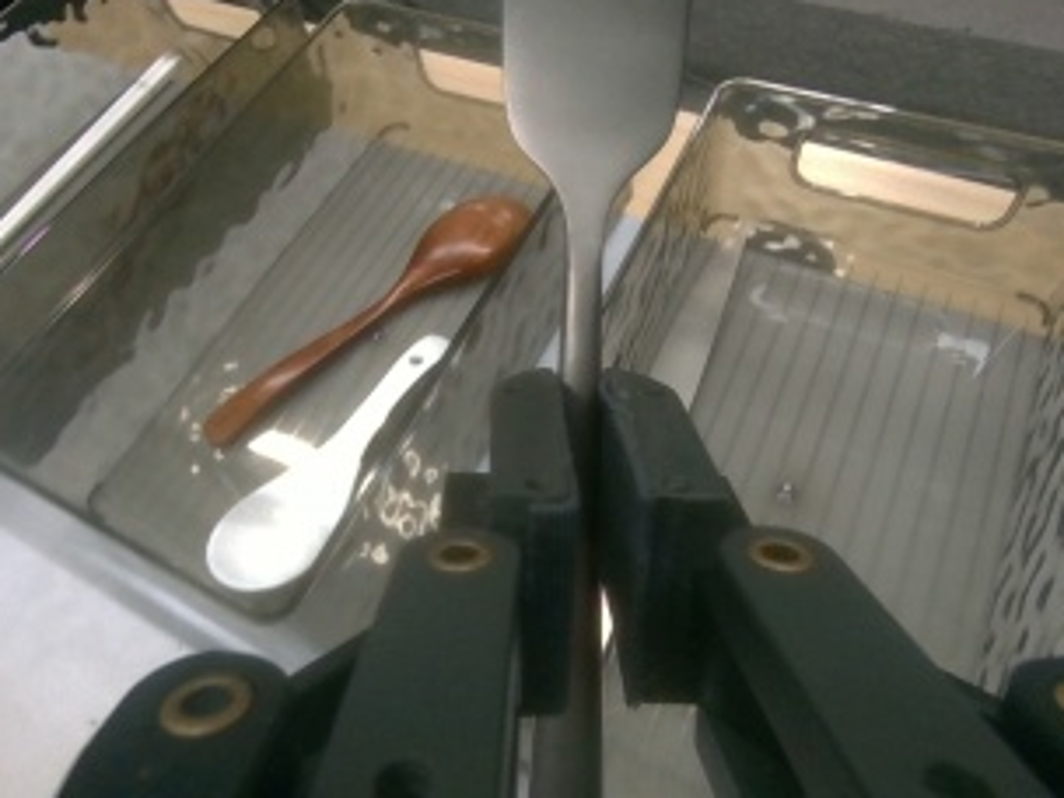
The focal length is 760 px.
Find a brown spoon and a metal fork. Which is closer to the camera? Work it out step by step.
Brown spoon: pixel (467, 246), depth ≈ 35.1 cm
Metal fork: pixel (596, 19), depth ≈ 8.5 cm
Comparison: 8.5 < 35.1
Closer to the camera: metal fork
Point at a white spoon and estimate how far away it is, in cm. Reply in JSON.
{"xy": [271, 533], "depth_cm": 28.8}
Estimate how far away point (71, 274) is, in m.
0.324
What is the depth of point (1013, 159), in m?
0.276
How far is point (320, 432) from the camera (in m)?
0.329
